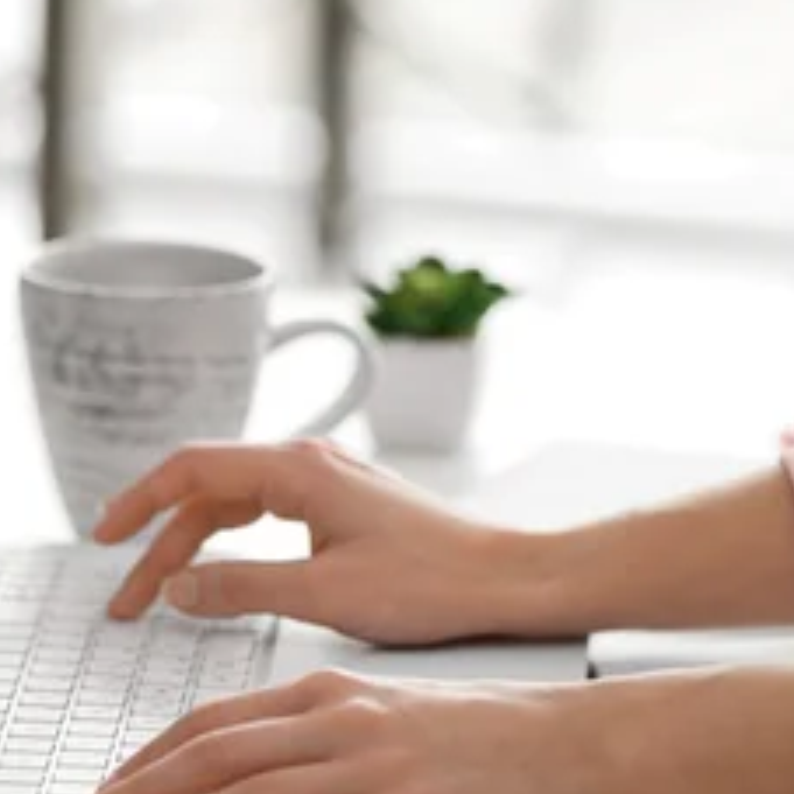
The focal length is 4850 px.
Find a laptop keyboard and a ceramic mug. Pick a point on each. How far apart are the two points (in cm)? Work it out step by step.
Laptop keyboard: pixel (50, 694), depth ~ 160.4 cm
Ceramic mug: pixel (155, 358), depth ~ 178.8 cm
Difference in the image plane ~ 10.7 cm
Depth difference = 178.8 - 160.4 = 18.4 cm
Straight-line distance = sqrt(difference in the image plane**2 + depth difference**2) = sqrt(10.7**2 + 18.4**2) = 21.3 cm
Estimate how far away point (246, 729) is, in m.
1.49
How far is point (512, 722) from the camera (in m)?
1.51
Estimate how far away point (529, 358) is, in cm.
210.6
